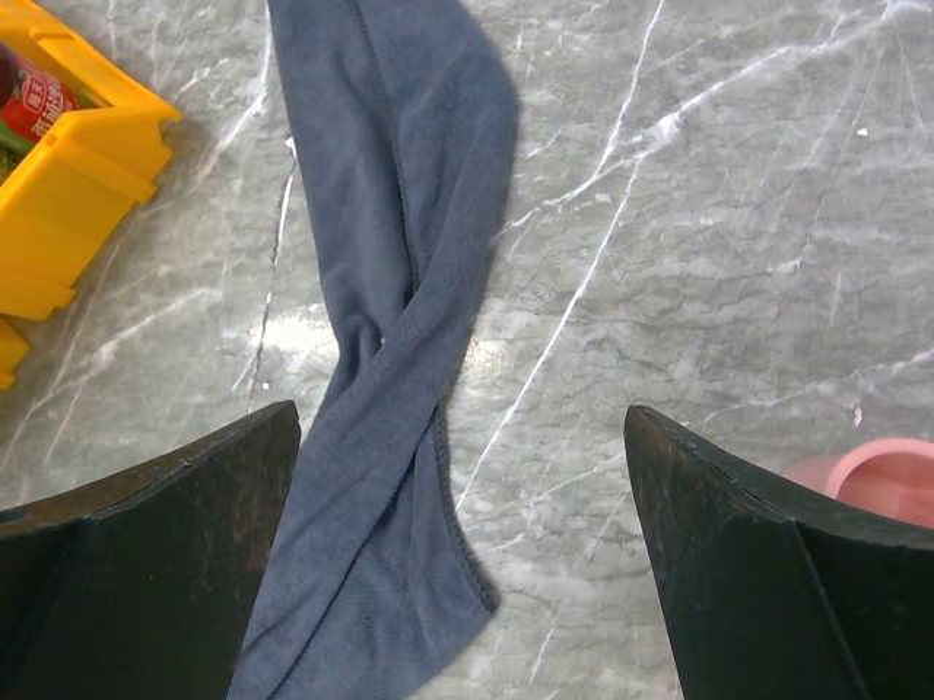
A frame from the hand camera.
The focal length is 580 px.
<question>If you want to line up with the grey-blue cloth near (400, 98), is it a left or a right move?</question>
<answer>left</answer>
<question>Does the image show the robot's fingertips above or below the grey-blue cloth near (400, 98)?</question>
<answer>below</answer>
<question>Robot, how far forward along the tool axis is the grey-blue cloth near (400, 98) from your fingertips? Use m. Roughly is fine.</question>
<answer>0.26</answer>
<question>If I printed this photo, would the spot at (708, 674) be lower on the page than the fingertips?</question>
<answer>yes</answer>
